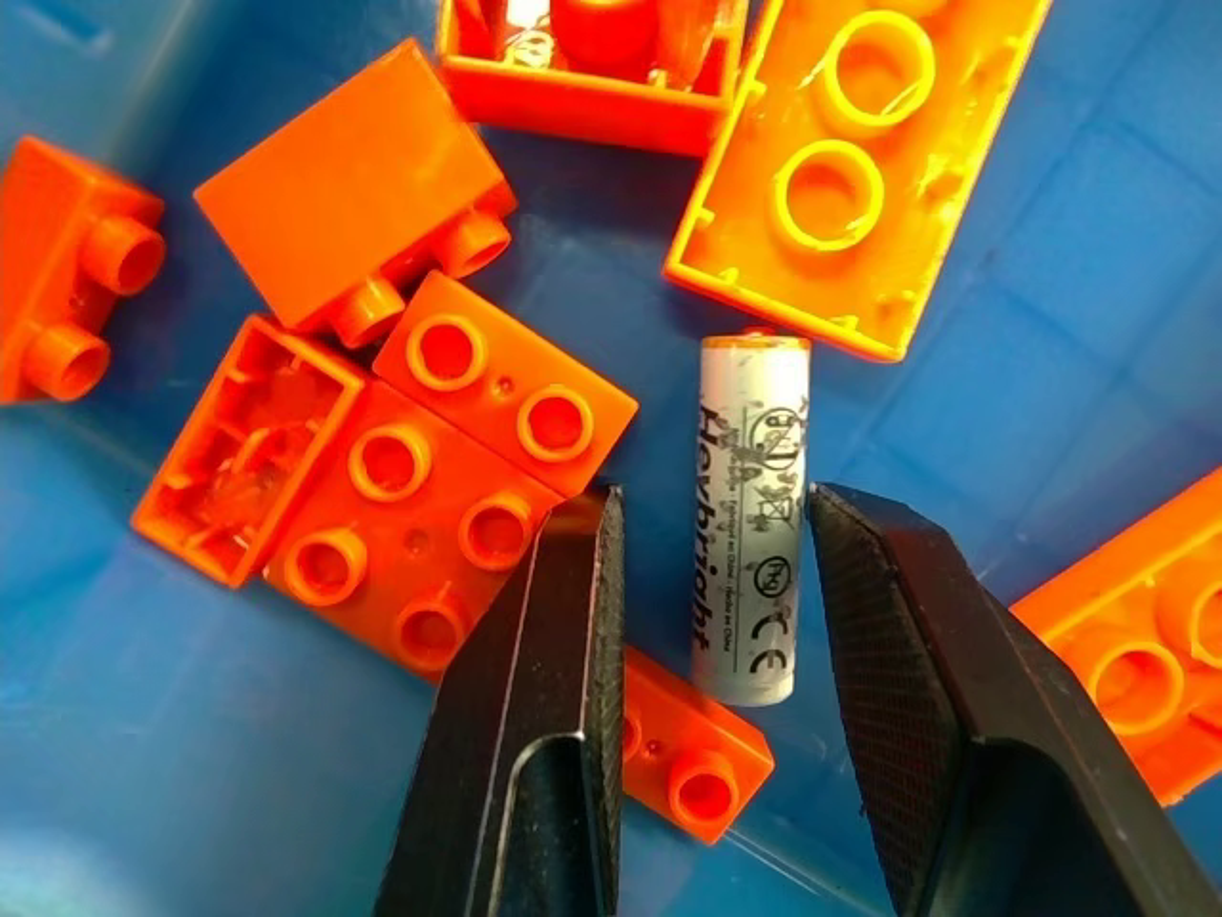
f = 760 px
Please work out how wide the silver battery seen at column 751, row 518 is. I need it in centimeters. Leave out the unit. 1.3
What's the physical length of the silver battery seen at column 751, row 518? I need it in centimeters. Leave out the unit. 5.0
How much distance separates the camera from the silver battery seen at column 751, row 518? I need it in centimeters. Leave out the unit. 9.8
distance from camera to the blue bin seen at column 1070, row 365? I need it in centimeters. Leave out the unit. 10.8
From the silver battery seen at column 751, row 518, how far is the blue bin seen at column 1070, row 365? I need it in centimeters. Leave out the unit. 5.3
